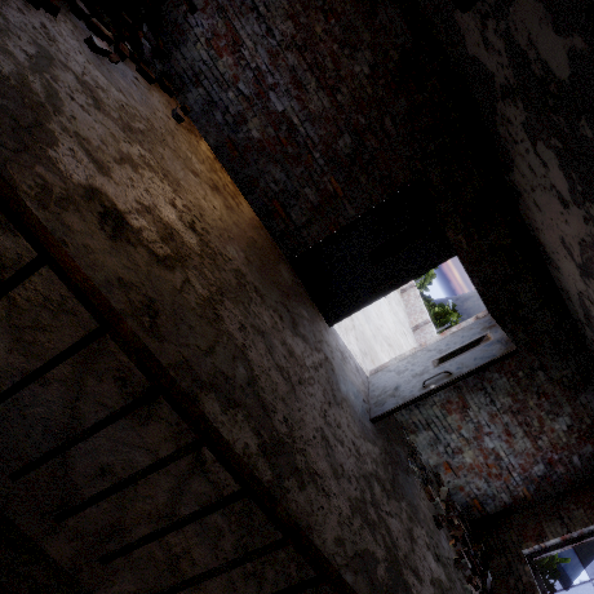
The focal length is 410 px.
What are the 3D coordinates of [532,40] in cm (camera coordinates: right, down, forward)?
(175, -190, 296)

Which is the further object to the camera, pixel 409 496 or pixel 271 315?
pixel 409 496

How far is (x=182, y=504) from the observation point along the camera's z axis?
7.40 feet

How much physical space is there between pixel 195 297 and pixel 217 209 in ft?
5.84

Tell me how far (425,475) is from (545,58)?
5.76 metres

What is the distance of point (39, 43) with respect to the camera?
3495mm

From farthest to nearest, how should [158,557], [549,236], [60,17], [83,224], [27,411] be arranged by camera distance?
[549,236] → [60,17] → [83,224] → [158,557] → [27,411]

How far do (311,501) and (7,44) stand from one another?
410cm

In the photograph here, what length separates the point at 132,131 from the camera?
410cm

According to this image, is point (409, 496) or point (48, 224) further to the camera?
point (409, 496)

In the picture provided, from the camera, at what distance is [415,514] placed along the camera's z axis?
529cm

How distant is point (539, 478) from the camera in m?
7.04

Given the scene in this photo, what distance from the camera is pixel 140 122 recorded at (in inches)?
172

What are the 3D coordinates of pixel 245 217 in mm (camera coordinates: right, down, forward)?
(-679, -1078, 5678)

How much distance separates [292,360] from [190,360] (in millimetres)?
1693

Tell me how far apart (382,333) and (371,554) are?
21.9 feet

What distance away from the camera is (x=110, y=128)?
3.76m

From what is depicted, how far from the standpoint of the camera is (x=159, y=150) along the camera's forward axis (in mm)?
4402

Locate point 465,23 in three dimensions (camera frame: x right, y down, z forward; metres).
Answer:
(1.65, -2.66, 3.94)

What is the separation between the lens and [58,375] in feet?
6.73

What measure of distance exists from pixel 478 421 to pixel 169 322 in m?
5.85

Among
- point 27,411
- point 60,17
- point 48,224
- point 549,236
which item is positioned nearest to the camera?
point 27,411

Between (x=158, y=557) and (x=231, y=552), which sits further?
(x=231, y=552)
